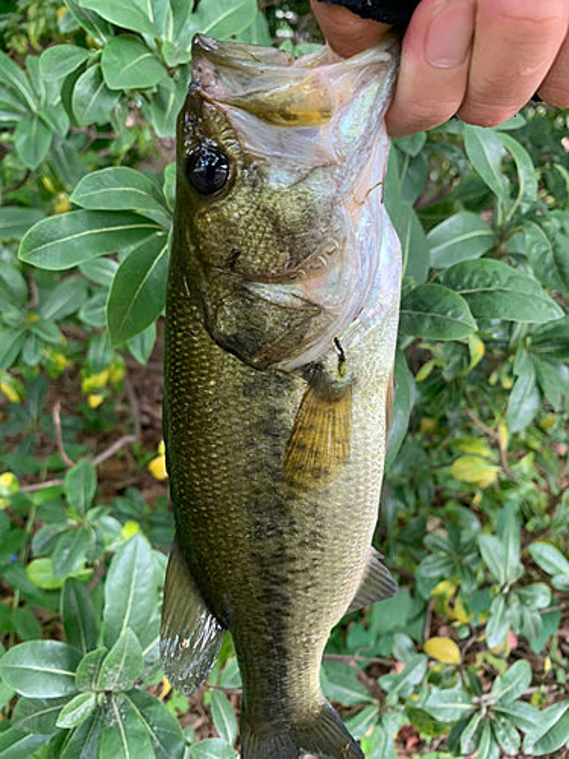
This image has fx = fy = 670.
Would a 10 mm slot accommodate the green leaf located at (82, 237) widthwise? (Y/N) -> N
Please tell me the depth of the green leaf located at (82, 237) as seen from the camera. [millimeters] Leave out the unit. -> 320
